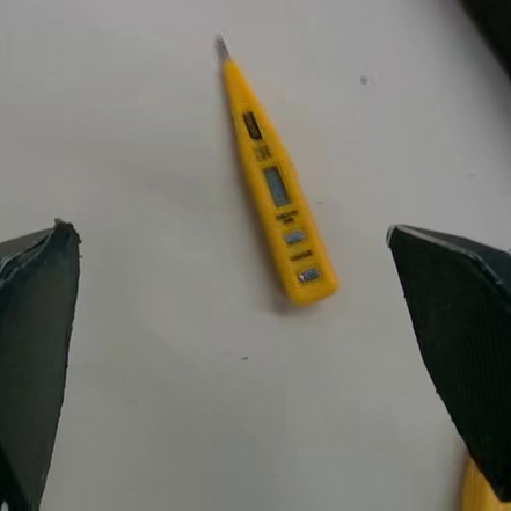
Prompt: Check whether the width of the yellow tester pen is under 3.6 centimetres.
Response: yes

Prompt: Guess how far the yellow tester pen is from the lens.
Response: approx. 15.4 centimetres

